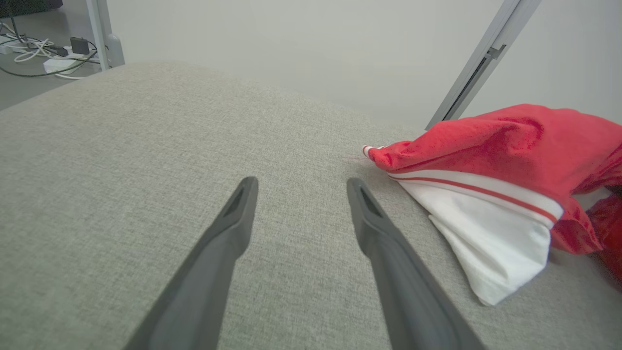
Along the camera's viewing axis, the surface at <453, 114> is 63.9 cm out.
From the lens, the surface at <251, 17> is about 58.7 cm away.
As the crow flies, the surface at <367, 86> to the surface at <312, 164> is 48.4 cm.
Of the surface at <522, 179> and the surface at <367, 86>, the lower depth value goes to the surface at <522, 179>.
